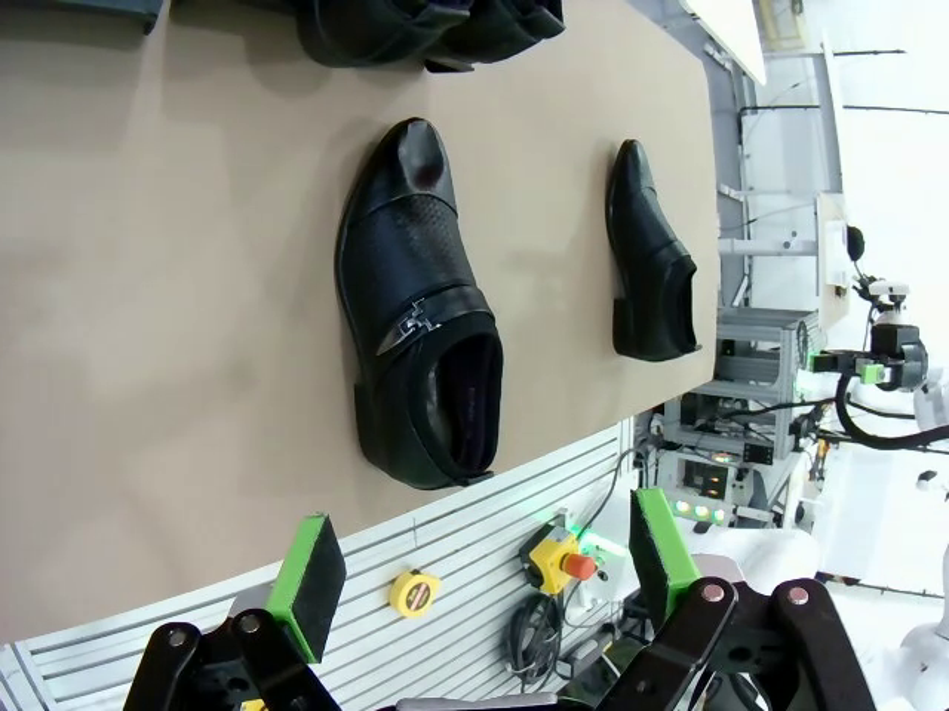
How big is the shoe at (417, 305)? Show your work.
Physical size ≈ 26.0 cm
Endpoints: (391, 129), (444, 487)
Size in the image = √((444 − 391)² + (487 − 129)²) = 362 px
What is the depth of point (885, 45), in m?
2.720
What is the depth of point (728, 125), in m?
3.500
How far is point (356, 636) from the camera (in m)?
0.591
